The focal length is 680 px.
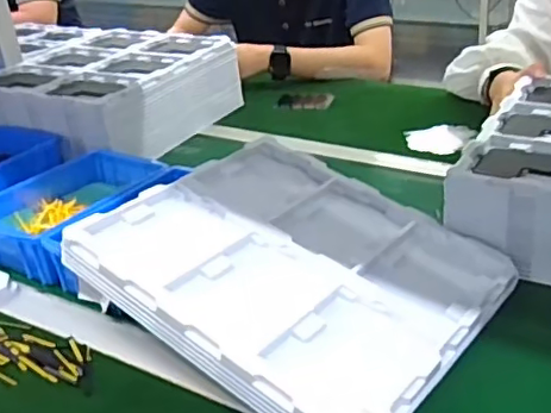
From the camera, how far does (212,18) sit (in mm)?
1534

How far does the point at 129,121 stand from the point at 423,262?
48.2cm

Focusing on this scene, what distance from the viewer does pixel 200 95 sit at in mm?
1055

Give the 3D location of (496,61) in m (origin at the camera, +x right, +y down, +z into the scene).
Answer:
(0.354, -0.233, 1.067)

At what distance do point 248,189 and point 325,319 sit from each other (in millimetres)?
193

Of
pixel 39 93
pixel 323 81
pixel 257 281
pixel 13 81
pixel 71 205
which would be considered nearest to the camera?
pixel 257 281

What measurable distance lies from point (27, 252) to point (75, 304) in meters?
0.08

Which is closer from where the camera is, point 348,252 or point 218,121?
point 348,252

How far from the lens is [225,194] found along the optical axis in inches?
26.91

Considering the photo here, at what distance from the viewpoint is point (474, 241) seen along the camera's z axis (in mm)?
669

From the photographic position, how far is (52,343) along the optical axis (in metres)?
0.62

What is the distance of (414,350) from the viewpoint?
1.756 ft

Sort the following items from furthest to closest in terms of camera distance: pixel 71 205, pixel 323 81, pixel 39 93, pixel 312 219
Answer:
pixel 323 81, pixel 39 93, pixel 71 205, pixel 312 219

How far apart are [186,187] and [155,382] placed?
0.661 ft

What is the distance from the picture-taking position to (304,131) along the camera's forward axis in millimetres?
1103

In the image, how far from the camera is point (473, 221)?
667mm

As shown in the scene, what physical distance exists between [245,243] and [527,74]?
49.7 centimetres

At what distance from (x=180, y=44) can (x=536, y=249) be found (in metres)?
0.71

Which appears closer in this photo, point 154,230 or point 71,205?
point 154,230

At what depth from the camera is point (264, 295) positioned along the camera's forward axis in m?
0.57

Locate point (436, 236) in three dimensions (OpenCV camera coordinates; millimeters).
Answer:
(161, 30, 671)

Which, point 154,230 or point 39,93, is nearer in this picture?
point 154,230

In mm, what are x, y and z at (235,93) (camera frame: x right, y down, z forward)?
(-67, -189, 1137)
